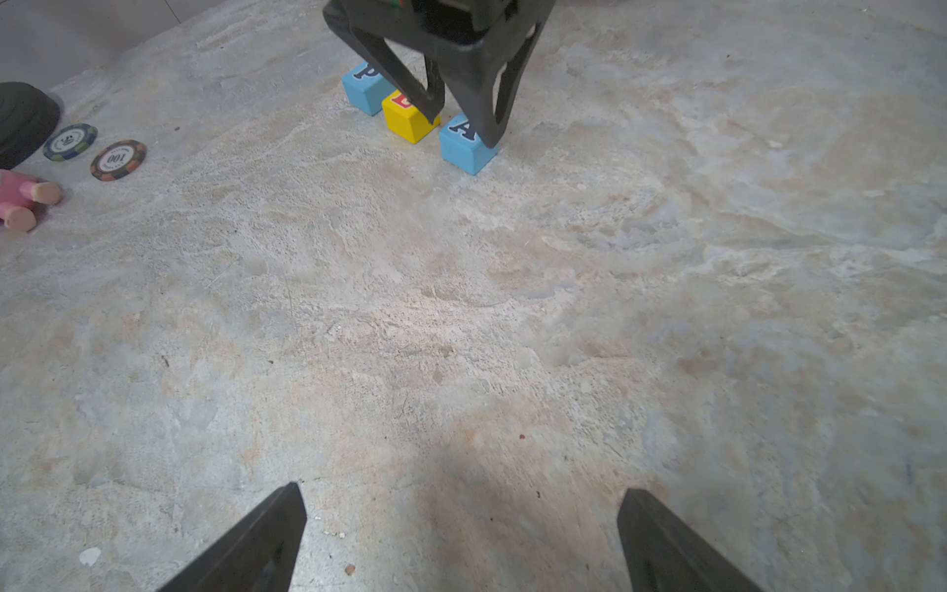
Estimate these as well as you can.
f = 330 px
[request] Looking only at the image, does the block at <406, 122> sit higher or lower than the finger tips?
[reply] Higher
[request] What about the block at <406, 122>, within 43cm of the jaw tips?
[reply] Yes
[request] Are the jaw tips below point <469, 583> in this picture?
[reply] No
